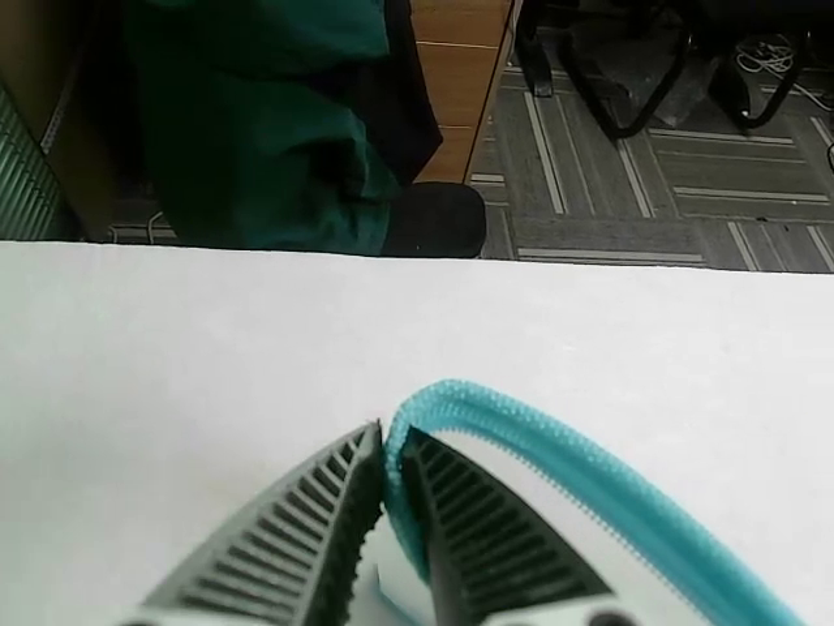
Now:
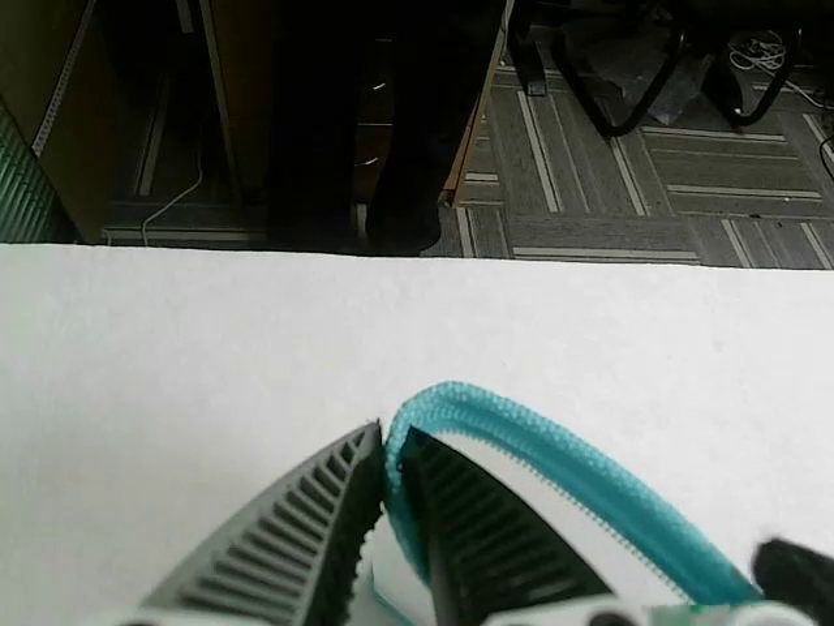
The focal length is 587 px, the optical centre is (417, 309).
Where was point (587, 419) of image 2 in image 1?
[592, 421]
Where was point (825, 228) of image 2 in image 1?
[832, 232]
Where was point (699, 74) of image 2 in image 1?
[706, 77]
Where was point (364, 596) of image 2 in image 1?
[367, 596]
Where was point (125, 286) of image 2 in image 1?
[131, 283]
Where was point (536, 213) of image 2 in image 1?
[541, 214]
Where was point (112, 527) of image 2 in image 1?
[115, 524]
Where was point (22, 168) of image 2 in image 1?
[30, 166]
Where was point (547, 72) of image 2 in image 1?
[554, 73]
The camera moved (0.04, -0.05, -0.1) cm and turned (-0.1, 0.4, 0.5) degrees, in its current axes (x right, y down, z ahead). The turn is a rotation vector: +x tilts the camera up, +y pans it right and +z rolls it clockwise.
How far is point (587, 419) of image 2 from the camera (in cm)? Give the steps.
Same point in image 1: (592, 421)
Lens distortion: small
Without the rotation = (592, 421) rotated by (0.1, -0.4, -0.5) degrees = (588, 418)
Disparity in x = 588 - 587 = 1 px, too small to triangulate
Estimated depth: about 32.7 cm
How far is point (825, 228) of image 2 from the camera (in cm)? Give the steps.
Same point in image 1: (832, 232)
Lens distortion: small
Without the rotation = (832, 232) rotated by (0.1, -0.4, -0.5) degrees = (825, 228)
Disparity in x = 825 - 825 = 0 px, too small to triangulate
Estimated depth: about 160.5 cm
